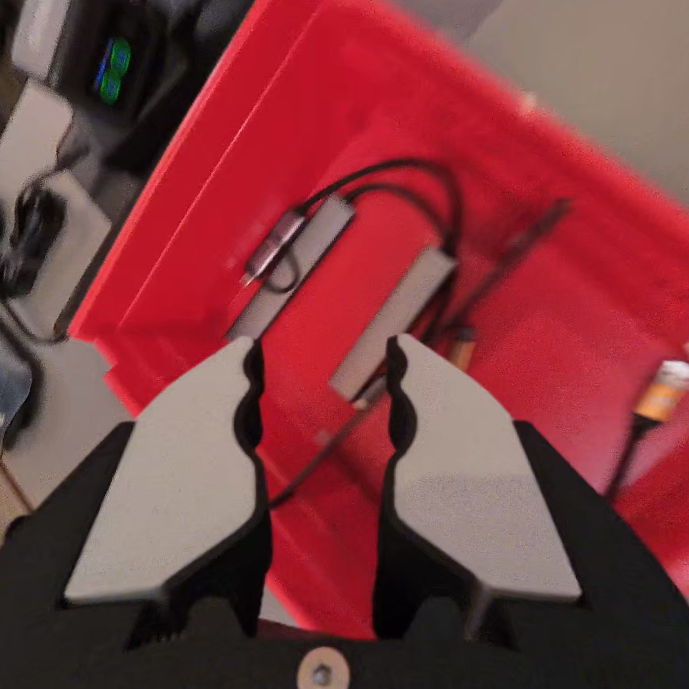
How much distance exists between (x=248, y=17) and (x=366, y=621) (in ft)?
0.918

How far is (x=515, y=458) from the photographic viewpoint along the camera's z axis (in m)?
0.083

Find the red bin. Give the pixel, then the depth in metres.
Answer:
(514, 170), 0.193 metres

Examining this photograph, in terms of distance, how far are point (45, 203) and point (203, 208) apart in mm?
211

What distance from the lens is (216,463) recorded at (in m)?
0.080

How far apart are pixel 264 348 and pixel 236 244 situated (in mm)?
72

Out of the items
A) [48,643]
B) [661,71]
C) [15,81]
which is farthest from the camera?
[15,81]

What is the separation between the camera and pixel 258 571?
0.072 m

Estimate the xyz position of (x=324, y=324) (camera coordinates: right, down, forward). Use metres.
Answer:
(-0.014, -0.011, 0.291)

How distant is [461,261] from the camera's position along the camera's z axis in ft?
0.848

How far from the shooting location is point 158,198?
8.54 inches

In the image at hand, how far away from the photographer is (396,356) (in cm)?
11.7

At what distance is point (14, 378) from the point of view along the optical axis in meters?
0.382

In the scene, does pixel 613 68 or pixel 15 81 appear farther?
pixel 15 81

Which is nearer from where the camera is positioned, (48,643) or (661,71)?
(48,643)

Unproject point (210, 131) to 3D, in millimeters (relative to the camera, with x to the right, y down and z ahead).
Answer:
(-64, -99, 211)

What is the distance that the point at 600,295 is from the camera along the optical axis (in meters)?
0.232

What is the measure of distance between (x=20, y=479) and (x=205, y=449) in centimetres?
45.6
